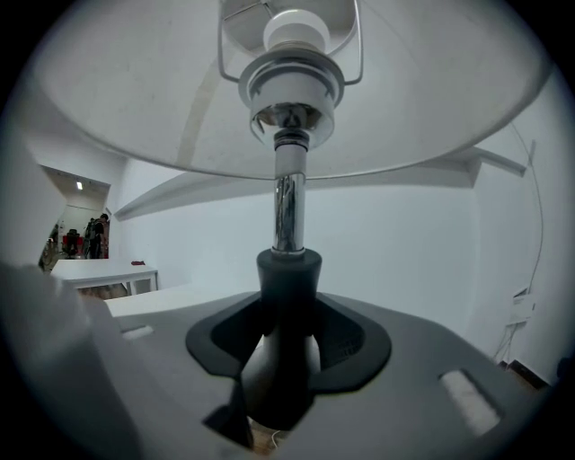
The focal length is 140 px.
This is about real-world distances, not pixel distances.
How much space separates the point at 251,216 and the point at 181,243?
64.1 cm

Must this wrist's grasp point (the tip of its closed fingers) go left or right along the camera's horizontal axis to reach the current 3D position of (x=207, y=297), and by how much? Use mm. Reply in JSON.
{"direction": "left", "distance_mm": 419}

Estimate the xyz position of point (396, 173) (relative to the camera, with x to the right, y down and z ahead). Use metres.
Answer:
(0.464, -0.227, 0.475)

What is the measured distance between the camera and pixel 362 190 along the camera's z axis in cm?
51.8

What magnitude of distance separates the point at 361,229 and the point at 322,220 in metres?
0.163

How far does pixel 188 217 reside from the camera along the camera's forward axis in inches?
33.04

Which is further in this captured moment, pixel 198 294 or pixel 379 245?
pixel 198 294

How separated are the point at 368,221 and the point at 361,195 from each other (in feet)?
0.368

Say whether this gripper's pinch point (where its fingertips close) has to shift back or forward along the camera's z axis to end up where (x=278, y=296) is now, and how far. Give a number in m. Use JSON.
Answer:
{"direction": "back", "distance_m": 0.032}

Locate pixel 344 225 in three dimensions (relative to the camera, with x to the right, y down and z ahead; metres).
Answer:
(0.226, -0.002, 0.531)

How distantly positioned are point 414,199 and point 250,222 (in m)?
0.765

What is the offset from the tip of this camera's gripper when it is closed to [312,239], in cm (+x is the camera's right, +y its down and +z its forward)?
(10.4, 0.2, 46.0)

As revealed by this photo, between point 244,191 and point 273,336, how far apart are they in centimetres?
70.7

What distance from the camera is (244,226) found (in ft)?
2.218

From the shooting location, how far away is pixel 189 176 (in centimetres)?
72.5

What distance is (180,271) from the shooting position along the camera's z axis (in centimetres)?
82.7

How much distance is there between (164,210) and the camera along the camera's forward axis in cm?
97.5

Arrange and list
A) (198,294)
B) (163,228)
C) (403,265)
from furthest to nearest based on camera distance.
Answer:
(163,228), (198,294), (403,265)

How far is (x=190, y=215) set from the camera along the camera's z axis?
0.836 m

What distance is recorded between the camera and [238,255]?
2.209 ft

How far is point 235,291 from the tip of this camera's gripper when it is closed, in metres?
0.688

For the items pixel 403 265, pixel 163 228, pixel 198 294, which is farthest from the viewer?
pixel 163 228

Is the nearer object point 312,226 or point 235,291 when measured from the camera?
point 312,226

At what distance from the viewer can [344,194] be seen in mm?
540

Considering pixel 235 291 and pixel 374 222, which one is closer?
pixel 374 222

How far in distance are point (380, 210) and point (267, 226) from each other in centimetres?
50.2

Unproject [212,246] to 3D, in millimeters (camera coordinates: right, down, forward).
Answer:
(-454, 120, 737)
